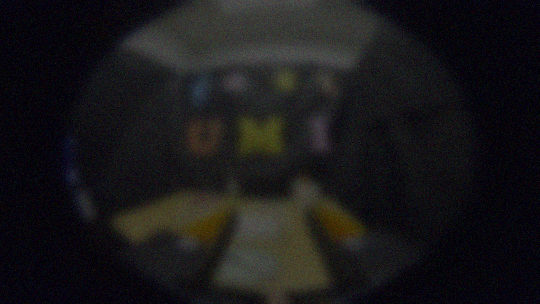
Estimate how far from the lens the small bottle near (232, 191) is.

76.0 cm

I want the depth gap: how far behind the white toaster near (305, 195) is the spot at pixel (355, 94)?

34.5 cm

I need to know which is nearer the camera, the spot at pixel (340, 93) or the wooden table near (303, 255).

The wooden table near (303, 255)

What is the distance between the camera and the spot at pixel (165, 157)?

97.4 cm

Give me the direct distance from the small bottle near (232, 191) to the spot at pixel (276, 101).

83.2 cm

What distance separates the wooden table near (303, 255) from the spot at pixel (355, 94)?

141.6 cm

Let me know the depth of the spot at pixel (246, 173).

101.2 cm

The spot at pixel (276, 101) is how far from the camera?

104.0 cm

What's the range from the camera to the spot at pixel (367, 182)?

89.2 cm

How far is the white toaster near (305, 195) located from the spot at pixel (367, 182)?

66.7 cm

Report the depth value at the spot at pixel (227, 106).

104.5 cm

